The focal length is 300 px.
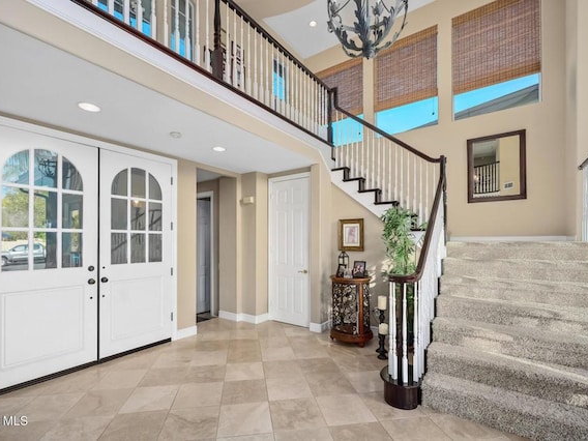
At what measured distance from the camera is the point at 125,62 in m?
2.09

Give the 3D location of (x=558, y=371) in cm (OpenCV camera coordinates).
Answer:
(192, 110, 224)

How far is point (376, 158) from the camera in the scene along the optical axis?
15.2ft

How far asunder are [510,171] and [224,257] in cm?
458

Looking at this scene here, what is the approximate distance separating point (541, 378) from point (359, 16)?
2888 mm

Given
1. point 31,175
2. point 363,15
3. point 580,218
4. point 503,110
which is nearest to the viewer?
point 363,15

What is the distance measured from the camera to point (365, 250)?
4.47 meters

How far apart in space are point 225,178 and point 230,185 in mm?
192

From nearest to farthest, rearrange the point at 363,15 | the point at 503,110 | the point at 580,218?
the point at 363,15, the point at 580,218, the point at 503,110

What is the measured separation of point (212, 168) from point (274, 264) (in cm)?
191

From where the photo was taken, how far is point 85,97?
237cm

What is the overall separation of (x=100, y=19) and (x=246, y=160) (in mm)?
2527

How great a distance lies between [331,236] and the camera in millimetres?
4823

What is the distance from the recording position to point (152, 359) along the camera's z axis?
345 centimetres

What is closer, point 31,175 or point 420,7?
point 31,175

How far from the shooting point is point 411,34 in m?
5.11

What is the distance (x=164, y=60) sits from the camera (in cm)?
235

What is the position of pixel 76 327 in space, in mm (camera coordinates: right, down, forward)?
(-2339, 1148, 3118)

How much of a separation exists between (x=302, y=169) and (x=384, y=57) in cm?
262

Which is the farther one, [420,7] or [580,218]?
[420,7]

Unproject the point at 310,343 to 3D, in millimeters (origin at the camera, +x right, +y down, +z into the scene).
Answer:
(211, 1667, 4060)

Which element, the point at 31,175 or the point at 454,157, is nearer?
the point at 31,175

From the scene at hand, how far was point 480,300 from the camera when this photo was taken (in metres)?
2.95
